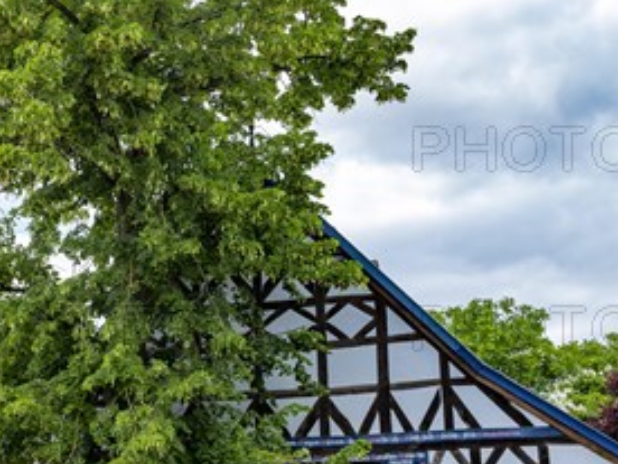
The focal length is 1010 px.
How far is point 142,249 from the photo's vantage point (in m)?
11.6

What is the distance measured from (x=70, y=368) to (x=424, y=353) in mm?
4771

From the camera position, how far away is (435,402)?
13177 mm

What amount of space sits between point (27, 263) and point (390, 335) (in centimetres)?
485

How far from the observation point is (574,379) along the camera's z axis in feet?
108

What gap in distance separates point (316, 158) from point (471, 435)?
394 centimetres

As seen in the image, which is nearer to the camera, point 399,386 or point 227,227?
point 227,227

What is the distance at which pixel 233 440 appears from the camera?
37.2 feet

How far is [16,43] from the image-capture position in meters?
11.4

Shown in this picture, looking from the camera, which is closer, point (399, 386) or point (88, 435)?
point (88, 435)

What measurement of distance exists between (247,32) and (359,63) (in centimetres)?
410

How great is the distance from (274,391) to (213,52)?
464 centimetres

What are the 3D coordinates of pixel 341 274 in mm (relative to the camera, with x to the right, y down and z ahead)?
(386, 523, 12524)

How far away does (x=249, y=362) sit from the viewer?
510 inches

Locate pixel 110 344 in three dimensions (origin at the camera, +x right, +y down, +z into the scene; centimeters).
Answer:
(-222, 126, 1119)

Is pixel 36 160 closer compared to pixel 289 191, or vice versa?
pixel 36 160

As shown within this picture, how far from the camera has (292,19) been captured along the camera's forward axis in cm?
1422

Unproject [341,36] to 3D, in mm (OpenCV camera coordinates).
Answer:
(477, -2992, 15870)

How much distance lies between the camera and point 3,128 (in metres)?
11.0

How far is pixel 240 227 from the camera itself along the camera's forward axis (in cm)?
1148

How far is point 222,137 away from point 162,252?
5.71ft
